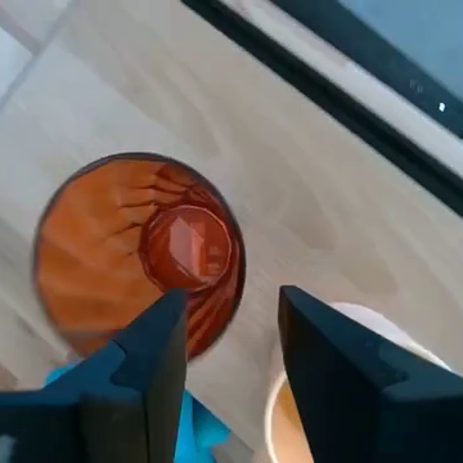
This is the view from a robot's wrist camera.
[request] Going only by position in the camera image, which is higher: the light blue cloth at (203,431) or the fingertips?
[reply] In the camera image, the fingertips appear higher than the light blue cloth at (203,431).
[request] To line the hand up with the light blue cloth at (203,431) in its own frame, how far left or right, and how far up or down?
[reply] Move the gripper 8 millimeters left and 171 millimeters down.
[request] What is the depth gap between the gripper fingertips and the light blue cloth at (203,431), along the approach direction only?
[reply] That'd be 122 millimeters.
